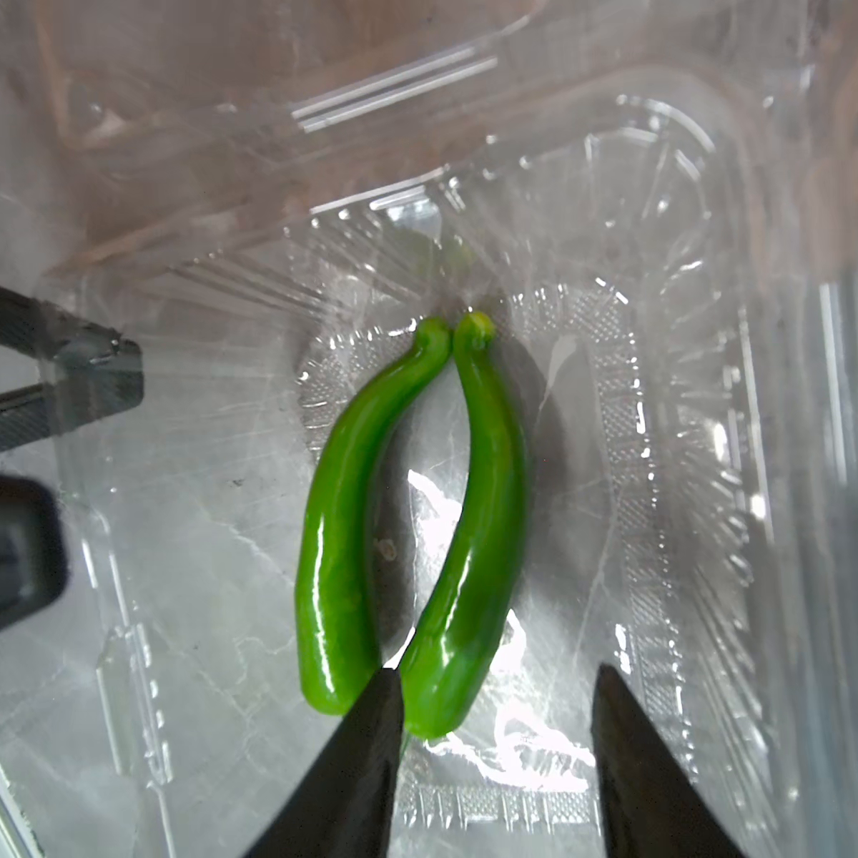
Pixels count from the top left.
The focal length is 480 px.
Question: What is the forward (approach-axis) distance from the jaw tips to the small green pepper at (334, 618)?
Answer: about 0.028 m

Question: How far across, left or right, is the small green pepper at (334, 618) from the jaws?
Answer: 0.043 m to the left

